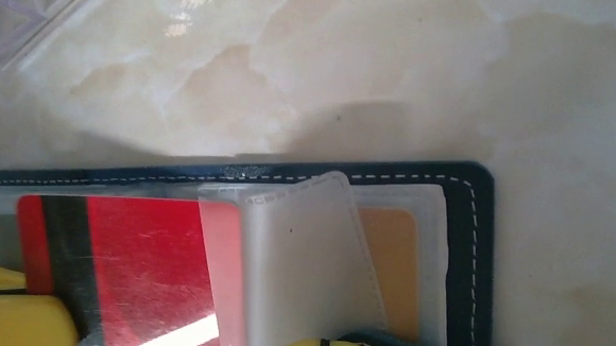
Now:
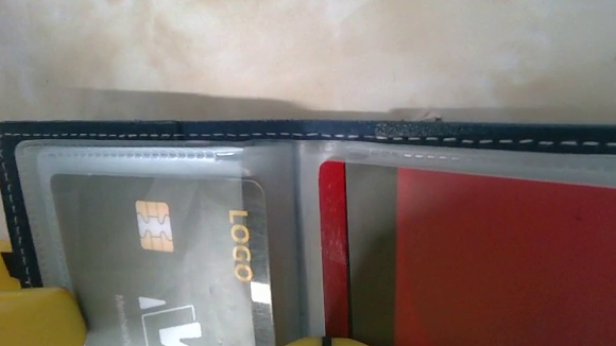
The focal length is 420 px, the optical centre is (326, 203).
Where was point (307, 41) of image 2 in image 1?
[145, 122]
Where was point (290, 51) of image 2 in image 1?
[136, 130]
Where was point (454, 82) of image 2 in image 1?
[244, 144]
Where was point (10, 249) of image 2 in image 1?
out of view
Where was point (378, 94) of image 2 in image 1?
[198, 157]
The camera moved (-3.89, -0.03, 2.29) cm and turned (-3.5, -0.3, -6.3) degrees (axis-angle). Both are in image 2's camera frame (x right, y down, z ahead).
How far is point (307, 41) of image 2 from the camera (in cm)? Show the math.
Match in image 1: (145, 122)
Lens distortion: small
Without the rotation = (145, 122) rotated by (3.5, 0.3, 6.3) degrees = (156, 76)
Shift in x = 156 - 307 = -151 px
Pixels from centre = 156 - 326 = -170 px
Depth = (focal length * move right - pixels from centre * move ahead) / shift = (420 * (-3.89) - (-170) * 2.29) / (-151) = (-1633.8 - (-389.3)) / (-151) = -1244.5 / (-151) = 8.2 cm
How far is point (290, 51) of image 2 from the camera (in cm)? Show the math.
Match in image 1: (136, 130)
Lens distortion: small
Without the rotation = (136, 130) rotated by (3.5, 0.3, 6.3) degrees = (147, 83)
Shift in x = 147 - 290 = -143 px
Pixels from centre = 147 - 326 = -179 px
Depth = (focal length * move right - pixels from centre * move ahead) / shift = (420 * (-3.89) - (-179) * 2.29) / (-143) = (-1633.8 - (-409.91)) / (-143) = -1223.89 / (-143) = 8.6 cm
